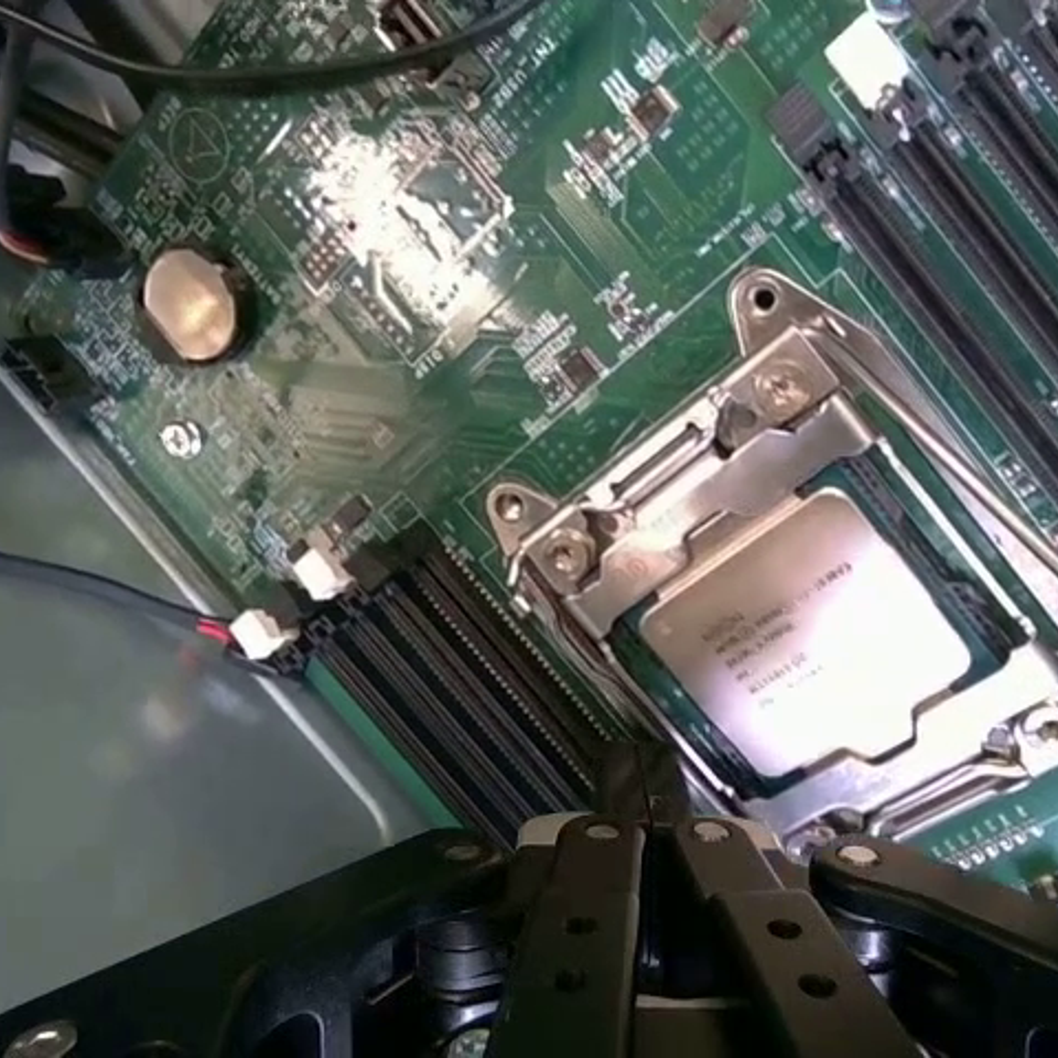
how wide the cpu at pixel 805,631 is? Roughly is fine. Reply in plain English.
The cpu at pixel 805,631 measures 4 cm across.

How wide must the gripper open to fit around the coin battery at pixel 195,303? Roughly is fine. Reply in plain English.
Measured across, the coin battery at pixel 195,303 comes to 2 cm.

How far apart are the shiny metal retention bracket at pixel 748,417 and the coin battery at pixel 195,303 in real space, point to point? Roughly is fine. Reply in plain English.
The Euclidean distance from the shiny metal retention bracket at pixel 748,417 to the coin battery at pixel 195,303 measures 10 cm.

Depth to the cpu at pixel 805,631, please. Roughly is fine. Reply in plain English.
The range from the camera to the cpu at pixel 805,631 is 14 cm.

